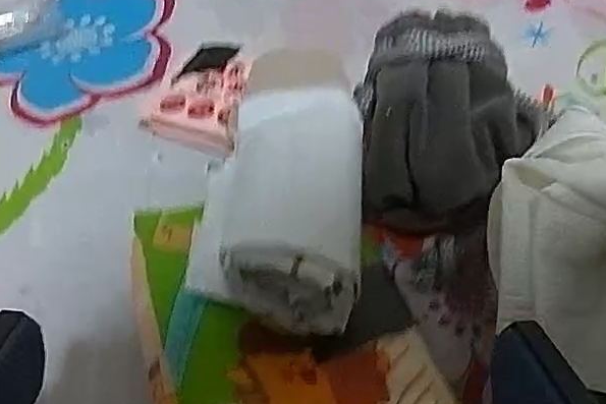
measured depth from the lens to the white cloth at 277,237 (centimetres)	12
